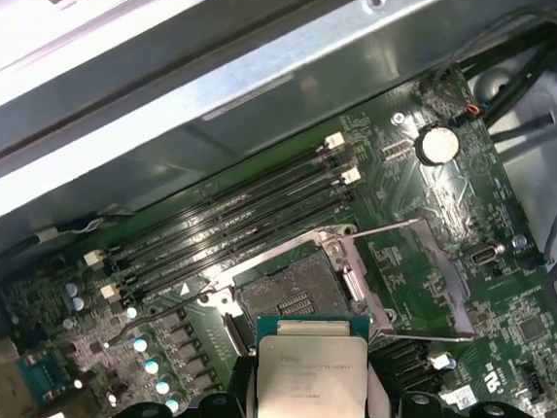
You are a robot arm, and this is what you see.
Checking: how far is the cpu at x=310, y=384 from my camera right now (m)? 0.148 meters
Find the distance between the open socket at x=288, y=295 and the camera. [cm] 22.5 centimeters
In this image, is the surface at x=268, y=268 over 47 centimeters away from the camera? nope
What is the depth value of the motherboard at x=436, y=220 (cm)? 22.3 centimeters
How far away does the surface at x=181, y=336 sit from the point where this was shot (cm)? 22.5 centimeters
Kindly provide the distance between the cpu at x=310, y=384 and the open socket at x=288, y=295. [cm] 7.9 centimeters
